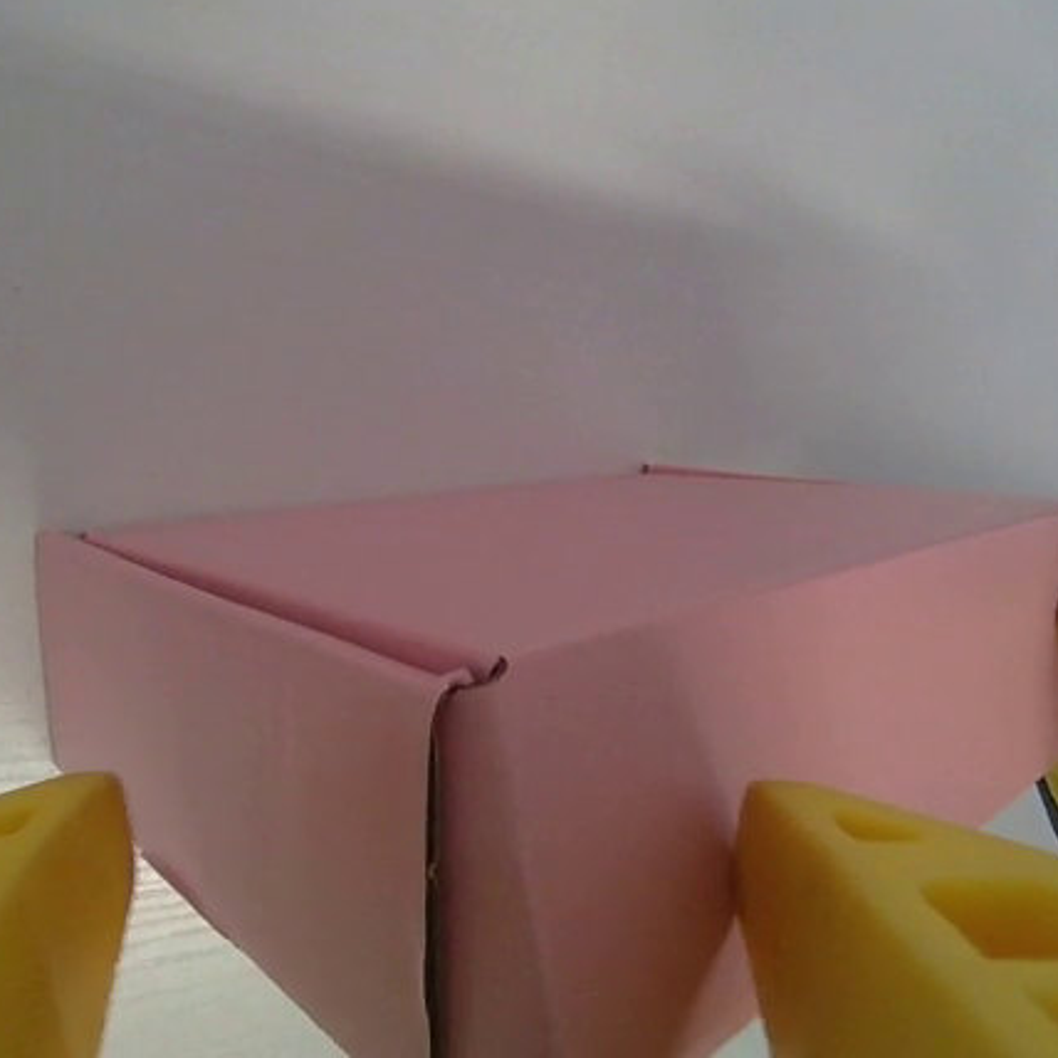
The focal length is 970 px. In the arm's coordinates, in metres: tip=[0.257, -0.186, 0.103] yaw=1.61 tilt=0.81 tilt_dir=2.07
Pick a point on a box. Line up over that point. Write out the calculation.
Box: pixel (639, 690)
Going straight down, the gripper lands at: (452, 824)
Error right in the image ≈ 0.014 m
Error up in the image ≈ 0.013 m
Image right, in the arm's axes = (cos(yaw), sin(yaw)) = (cos(1.61), sin(1.61)) = (-0.039, 0.999)
Image up, in the arm's axes = (-sin(yaw), cos(yaw)) = (-0.999, -0.039)
Move = error right × image right + error up × image up = 0.014 × (-0.039, 0.999) + 0.013 × (-0.999, -0.039) = (-0.014, 0.013) m
New position = tip + move = (0.257, -0.186) + (-0.014, 0.013) = (0.243, -0.173) m
Length of the move = √((-0.014)² + 0.013²) = 0.019 m
Lined up already (within 0.02 m)? 0.019 < 0.02, so yes
